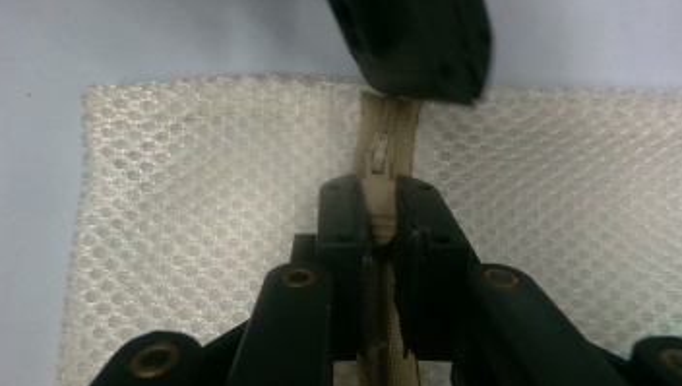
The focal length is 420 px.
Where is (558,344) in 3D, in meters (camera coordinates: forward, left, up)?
(0.054, -0.028, -0.019)

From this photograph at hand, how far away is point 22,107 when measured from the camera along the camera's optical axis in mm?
114

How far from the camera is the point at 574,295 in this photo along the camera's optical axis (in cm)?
11.5

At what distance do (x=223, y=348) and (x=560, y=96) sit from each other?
11.5cm

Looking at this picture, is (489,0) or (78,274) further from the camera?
(489,0)

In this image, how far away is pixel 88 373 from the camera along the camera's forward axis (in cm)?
10.3

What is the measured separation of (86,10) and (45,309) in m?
0.08

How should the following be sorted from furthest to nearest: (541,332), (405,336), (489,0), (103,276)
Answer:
(489,0) > (103,276) > (405,336) > (541,332)

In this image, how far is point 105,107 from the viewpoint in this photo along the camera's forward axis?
111 millimetres

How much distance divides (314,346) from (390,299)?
4.4cm

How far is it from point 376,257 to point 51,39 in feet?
0.36

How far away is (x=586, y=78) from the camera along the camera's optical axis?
0.414 ft

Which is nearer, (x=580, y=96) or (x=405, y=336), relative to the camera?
(x=405, y=336)

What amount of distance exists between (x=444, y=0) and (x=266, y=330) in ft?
0.20

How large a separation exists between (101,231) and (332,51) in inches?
3.15

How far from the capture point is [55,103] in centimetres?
11.5

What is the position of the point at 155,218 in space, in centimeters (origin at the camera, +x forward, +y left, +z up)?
(11.0, 4.9, -0.7)

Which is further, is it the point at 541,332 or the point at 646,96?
the point at 646,96

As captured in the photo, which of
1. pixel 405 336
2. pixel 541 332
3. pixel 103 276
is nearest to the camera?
pixel 541 332

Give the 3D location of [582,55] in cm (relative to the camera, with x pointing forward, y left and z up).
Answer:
(12.7, -7.2, 4.1)

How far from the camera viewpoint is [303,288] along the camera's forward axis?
6.5 cm

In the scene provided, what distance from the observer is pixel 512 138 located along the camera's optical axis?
12.0cm

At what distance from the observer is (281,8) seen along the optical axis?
0.12m
